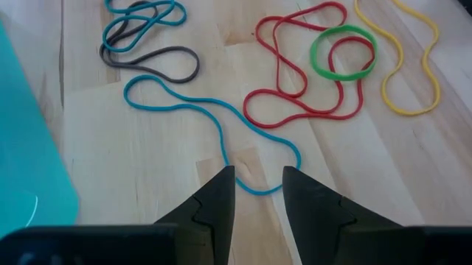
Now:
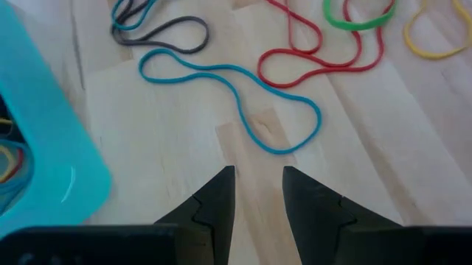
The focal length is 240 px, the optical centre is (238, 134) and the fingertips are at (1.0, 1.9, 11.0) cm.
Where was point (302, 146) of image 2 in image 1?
[280, 189]
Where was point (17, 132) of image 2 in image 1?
out of view
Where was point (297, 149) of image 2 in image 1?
[275, 191]
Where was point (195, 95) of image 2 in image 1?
[178, 126]
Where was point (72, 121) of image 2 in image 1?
[44, 138]
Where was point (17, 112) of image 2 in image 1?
out of view
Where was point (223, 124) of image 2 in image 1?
[204, 160]
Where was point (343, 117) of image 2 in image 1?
[321, 163]
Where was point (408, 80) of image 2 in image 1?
[383, 133]
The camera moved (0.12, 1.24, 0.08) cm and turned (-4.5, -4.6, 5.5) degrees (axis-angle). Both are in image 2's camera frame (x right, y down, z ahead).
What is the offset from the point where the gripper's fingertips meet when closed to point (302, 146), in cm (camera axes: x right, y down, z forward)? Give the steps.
In image 1: (280, 189)
Lens distortion: small
With the camera's turn undone = (280, 189) rotated by (4.5, 4.6, -5.5) degrees = (304, 165)
Parallax in y = 165 - 146 = 19 px
Pixels from centre = 165 - 134 = 31 px
Depth = (focal length × move down - pixels from centre × move ahead) / parallax = (240 × 1.24 - 31 × 0.08) / 19 = (297.6 - 2.48) / 19 = 295.12 / 19 = 15.5 cm
Right of the camera = (x - centre x) × depth / focal length = (302 - 238) × 15.5 / 240 = 4.1 cm
Down from the camera = (y - centre y) × depth / focal length = (146 - 134) × 15.5 / 240 = 0.8 cm
From the fingertips = (right, down, depth) - fingertips = (4.1, 0.8, 15.5) - (1.0, 1.9, 11.0) = (3.1, -1.1, 4.5) cm
Between the fingers? no
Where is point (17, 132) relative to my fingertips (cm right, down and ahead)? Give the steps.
In image 1: out of view, so can't triangulate
Estimated depth ≈ 16.9 cm
Right of the camera ≈ -15.8 cm
Down from the camera ≈ -0.1 cm
From the fingertips = (right, down, depth) - fingertips = (-15.8, -0.1, 16.9) - (1.0, 1.9, 11.0) = (-16.8, -2.0, 5.9) cm
Between the fingers? no
